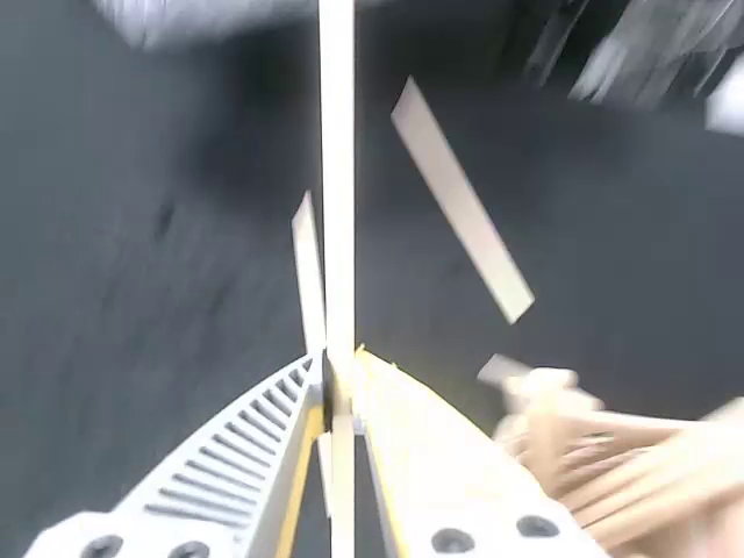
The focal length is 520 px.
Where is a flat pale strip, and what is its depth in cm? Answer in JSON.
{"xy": [462, 200], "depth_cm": 43.1}
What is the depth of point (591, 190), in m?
0.431
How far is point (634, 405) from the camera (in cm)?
35.8
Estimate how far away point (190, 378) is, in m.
0.367
